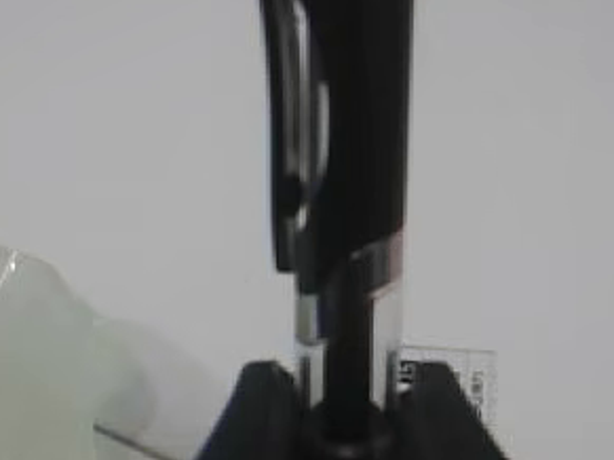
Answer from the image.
Seen from the camera, pixel [465, 11] lies further off than the black pen at pixel [340, 26] by about 25.3 inches.
In camera coordinates, pixel [553, 199] has a depth of 20.9 inches.
Relative to the camera, pixel [507, 47] sits at a depth of 27.0 inches.
In this photo, of pixel [32, 311] and pixel [389, 195], the one closer to the camera is pixel [389, 195].
